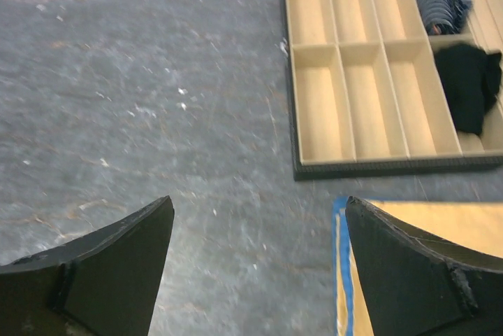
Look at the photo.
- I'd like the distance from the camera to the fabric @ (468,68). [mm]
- ~342 millimetres
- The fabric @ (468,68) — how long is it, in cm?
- ~9.4 centimetres
